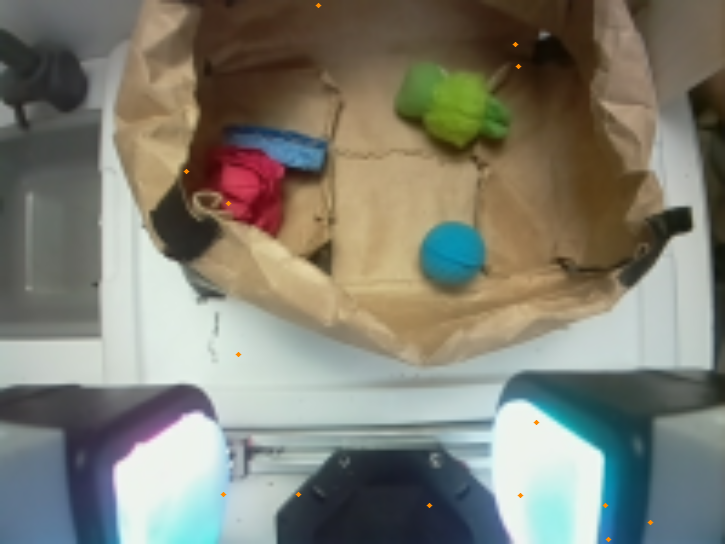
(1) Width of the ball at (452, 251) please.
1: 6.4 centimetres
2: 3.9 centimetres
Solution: 2
